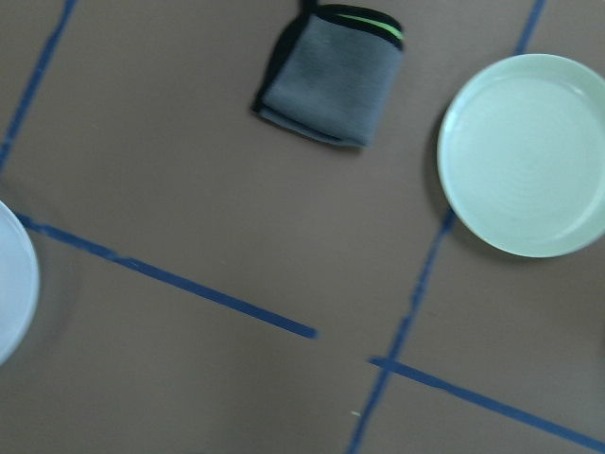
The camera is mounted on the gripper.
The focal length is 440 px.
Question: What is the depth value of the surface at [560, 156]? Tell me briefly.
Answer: Relative to the camera, the surface at [560, 156] sits at a depth of 41.4 cm.

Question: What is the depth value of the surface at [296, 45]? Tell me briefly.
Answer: Relative to the camera, the surface at [296, 45] sits at a depth of 39.6 cm.

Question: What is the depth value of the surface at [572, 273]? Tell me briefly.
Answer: Relative to the camera, the surface at [572, 273] sits at a depth of 41.6 cm.

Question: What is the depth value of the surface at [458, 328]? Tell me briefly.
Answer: Relative to the camera, the surface at [458, 328] sits at a depth of 40.7 cm.

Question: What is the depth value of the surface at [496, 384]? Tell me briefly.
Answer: Relative to the camera, the surface at [496, 384] sits at a depth of 40.7 cm.

